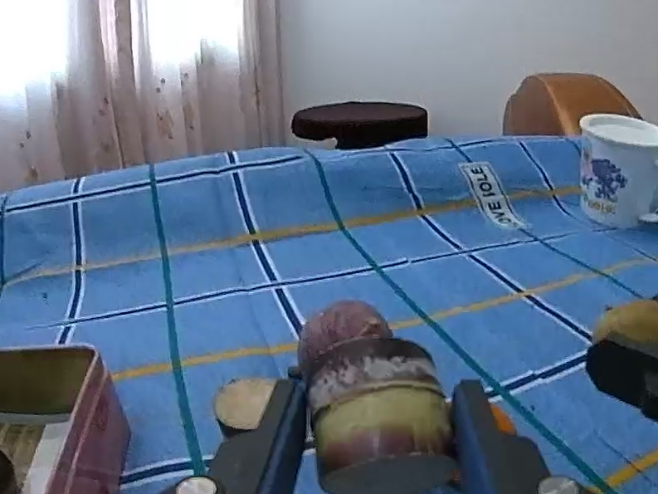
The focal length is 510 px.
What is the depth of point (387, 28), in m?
2.385
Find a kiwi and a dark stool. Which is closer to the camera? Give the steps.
Kiwi: at (643, 319), depth ≈ 13.8 cm
Dark stool: at (358, 124), depth ≈ 206.7 cm
Compare the depths: 13.8 < 206.7
Closer to the camera: kiwi
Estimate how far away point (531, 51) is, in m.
2.308
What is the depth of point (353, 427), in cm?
10.4
